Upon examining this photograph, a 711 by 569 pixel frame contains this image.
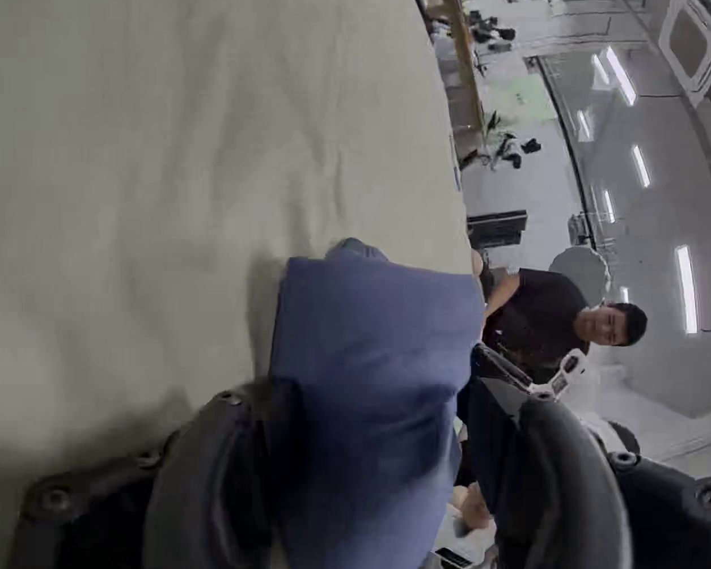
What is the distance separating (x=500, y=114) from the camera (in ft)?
14.399

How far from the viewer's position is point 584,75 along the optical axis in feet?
20.091

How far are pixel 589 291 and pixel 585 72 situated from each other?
7.504 metres

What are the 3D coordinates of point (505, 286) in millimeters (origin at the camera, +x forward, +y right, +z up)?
(1254, 623, -20)

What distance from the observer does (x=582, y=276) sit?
129.65 inches

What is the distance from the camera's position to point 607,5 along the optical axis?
11.138 feet

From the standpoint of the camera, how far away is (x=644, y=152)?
509.7 cm

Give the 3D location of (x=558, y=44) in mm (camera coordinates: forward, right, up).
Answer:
(4597, 4297, 5008)

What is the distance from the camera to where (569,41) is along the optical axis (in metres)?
4.421

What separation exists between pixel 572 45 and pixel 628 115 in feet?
8.110

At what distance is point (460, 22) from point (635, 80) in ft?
24.524

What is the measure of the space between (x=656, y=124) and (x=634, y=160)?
1228 millimetres

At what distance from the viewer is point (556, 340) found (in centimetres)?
117.6

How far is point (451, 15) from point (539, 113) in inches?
162.48

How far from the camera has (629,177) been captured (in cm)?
592.3

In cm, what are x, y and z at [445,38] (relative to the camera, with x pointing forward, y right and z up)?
(340.6, 119.3, 334.3)

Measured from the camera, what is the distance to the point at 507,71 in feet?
17.445
